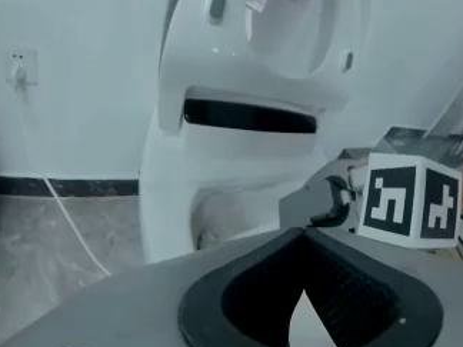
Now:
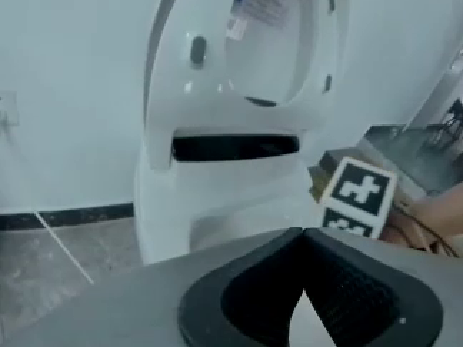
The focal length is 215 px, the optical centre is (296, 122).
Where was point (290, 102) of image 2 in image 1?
[310, 75]
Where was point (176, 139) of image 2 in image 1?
[188, 100]
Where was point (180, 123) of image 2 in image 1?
[194, 82]
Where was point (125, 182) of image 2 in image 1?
[134, 157]
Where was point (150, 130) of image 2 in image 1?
[162, 90]
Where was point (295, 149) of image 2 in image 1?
[312, 130]
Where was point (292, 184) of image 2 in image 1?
[307, 168]
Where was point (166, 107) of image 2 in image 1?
[180, 64]
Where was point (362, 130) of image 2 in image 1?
[381, 131]
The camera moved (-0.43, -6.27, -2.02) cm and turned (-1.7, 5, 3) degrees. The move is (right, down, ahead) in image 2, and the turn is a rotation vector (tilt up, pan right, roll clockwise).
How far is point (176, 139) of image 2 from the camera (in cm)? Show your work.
Same point in image 1: (188, 100)
Lens distortion: too large to triangulate
Estimated depth: about 33.7 cm
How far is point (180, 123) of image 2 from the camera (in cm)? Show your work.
Same point in image 1: (194, 82)
Lens distortion: too large to triangulate
Estimated depth: about 30.5 cm
